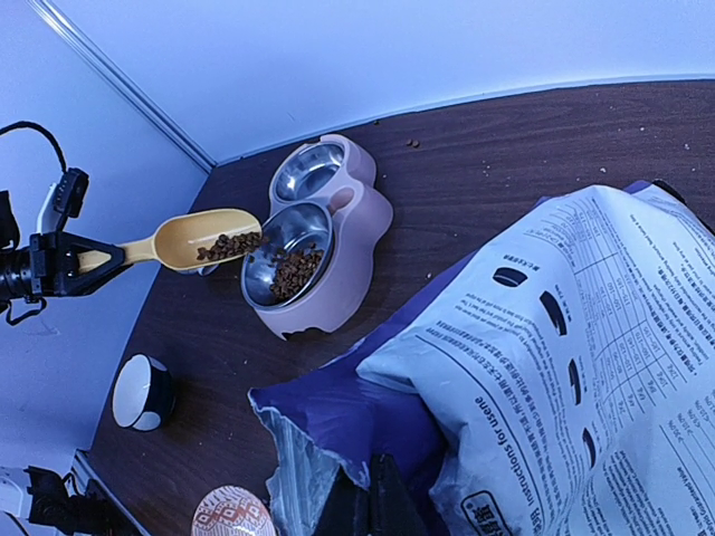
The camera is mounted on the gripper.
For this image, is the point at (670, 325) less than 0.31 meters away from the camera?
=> yes
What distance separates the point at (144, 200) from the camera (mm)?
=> 731 millimeters
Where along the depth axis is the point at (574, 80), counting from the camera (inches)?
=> 17.0 inches
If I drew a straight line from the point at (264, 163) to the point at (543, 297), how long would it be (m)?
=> 0.662 meters
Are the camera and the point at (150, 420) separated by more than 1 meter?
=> no
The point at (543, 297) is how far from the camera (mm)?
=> 135 millimeters
